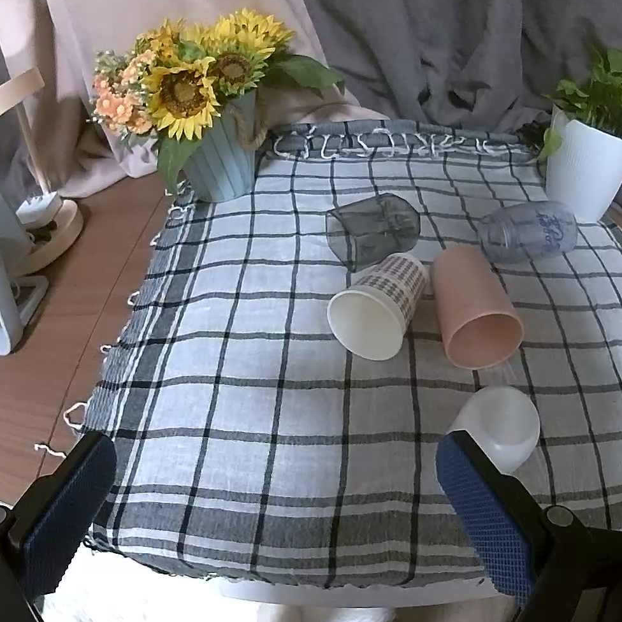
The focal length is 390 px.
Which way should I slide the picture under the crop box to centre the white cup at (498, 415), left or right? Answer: left
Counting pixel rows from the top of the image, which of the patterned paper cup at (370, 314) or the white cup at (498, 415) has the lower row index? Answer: the patterned paper cup
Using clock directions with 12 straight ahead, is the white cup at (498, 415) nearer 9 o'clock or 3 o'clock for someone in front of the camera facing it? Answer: 9 o'clock
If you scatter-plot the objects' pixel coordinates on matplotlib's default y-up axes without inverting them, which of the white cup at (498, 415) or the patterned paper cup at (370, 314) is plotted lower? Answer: the patterned paper cup
